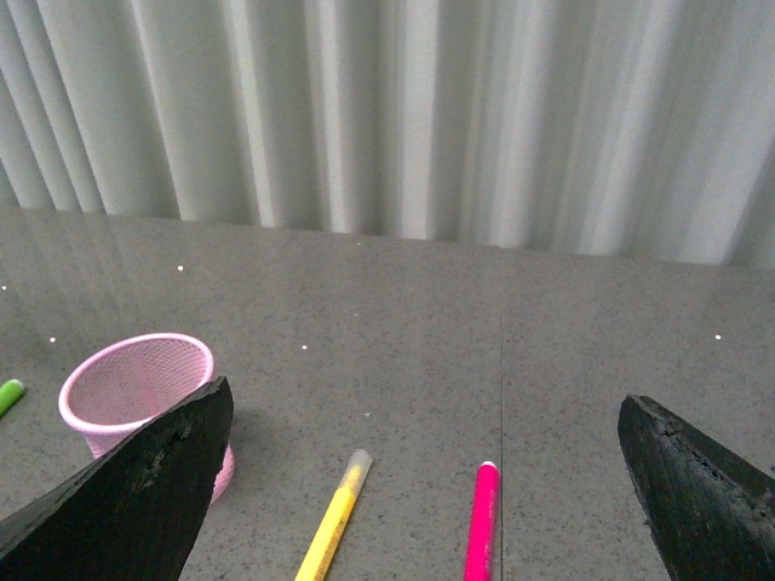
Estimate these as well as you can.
Which side edge of the image is the pink cup not close to, left or right?
Right.
If the goal is to get the pink cup farther from the photo's vertical midline, should I tap its left or right side?
Right.
